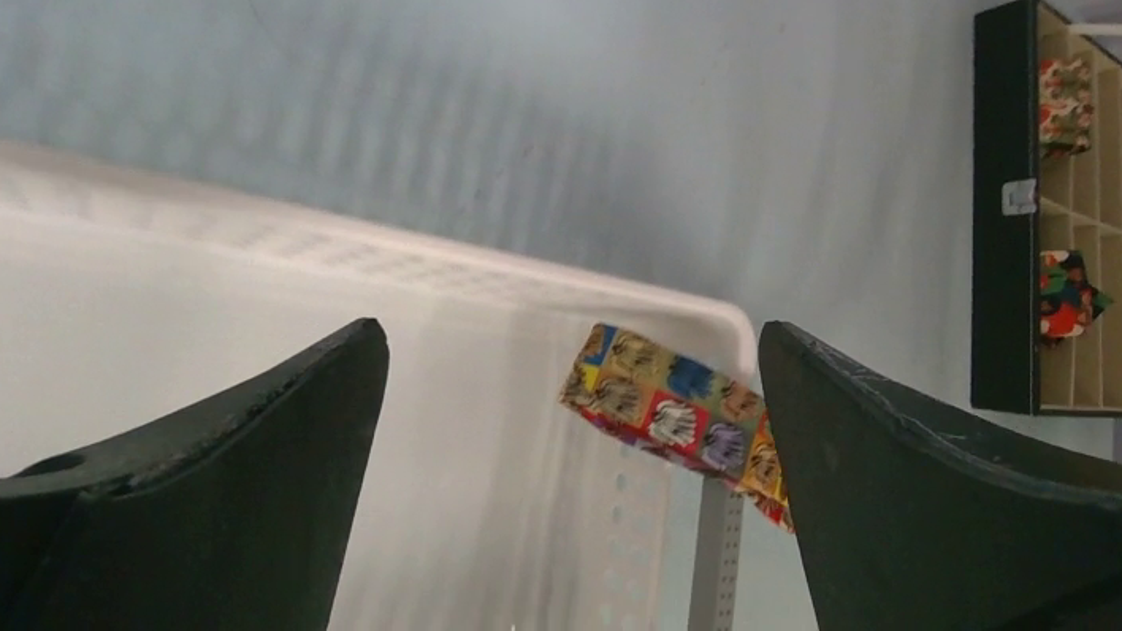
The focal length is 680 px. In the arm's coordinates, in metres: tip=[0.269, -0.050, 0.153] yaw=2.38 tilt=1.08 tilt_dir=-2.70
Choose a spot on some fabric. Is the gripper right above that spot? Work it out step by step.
Fabric: at (653, 397)
Where the gripper would land: (359, 323)
Offset right in the picture ≈ 0.086 m
Offset up in the picture ≈ -0.027 m
Picture right, in the arm's axes = (cos(yaw), sin(yaw)) = (cos(2.38), sin(2.38)) = (-0.724, 0.690)
Picture up, in the arm's axes = (-sin(yaw), cos(yaw)) = (-0.690, -0.724)
Move = offset right · picture right + offset up · picture up = 0.086 · (-0.724, 0.690) + (-0.027) · (-0.690, -0.724) = (-0.044, 0.079) m
New position = tip + move = (0.269, -0.050) + (-0.044, 0.079) = (0.225, 0.029) m
Length of the move = √((-0.044)² + 0.079²) = 0.090 m
Lined up (within 0.02 m)? 0.090 ≥ 0.02, so no
